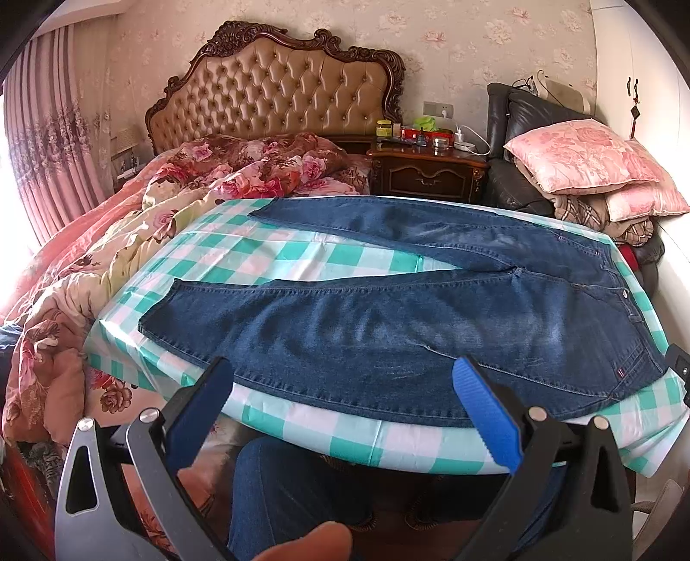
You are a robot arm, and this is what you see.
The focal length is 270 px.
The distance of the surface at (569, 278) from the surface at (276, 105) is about 1687 millimetres.
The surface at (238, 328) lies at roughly 349 millimetres from the camera.
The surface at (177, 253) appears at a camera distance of 527 millimetres.
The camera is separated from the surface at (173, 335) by 337 millimetres.
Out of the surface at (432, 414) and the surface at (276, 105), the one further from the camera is the surface at (276, 105).
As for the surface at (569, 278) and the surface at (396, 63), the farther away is the surface at (396, 63).
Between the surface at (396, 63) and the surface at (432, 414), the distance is 1580 millimetres.
